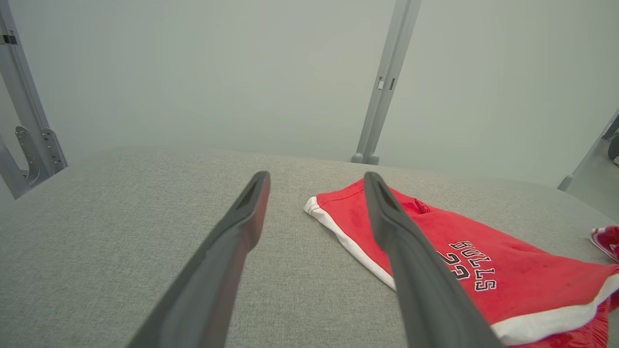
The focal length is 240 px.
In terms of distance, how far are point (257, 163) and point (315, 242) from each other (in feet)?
0.628

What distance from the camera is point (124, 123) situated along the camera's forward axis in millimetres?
661

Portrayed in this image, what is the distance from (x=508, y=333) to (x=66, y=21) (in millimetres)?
950

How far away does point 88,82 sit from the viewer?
59.3cm

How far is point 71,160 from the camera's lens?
2.278 ft

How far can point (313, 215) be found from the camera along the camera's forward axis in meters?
0.293

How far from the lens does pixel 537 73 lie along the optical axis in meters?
0.723

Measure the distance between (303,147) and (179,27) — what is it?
456 millimetres

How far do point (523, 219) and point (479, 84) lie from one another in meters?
0.534

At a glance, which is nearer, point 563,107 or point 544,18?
point 544,18

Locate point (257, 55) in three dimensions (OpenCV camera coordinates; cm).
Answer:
(-14.0, -29.4, 61.5)

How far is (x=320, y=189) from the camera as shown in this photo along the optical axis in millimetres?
355

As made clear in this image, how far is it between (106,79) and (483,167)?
126.2 cm

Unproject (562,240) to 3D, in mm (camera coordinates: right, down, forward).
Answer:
(379, 111, 335)

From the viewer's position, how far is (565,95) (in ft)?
2.530

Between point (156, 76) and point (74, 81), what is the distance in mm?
218

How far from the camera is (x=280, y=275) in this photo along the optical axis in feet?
0.729

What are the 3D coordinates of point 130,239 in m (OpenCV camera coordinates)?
(-0.181, 0.074, 0.229)

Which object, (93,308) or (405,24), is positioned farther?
(405,24)

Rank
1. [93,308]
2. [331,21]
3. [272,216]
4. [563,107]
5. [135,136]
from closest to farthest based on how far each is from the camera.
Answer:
[93,308]
[272,216]
[331,21]
[135,136]
[563,107]

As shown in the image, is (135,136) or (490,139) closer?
(135,136)

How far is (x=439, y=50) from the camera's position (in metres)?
0.665

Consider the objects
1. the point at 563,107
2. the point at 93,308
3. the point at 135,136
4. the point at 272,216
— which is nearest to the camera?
the point at 93,308
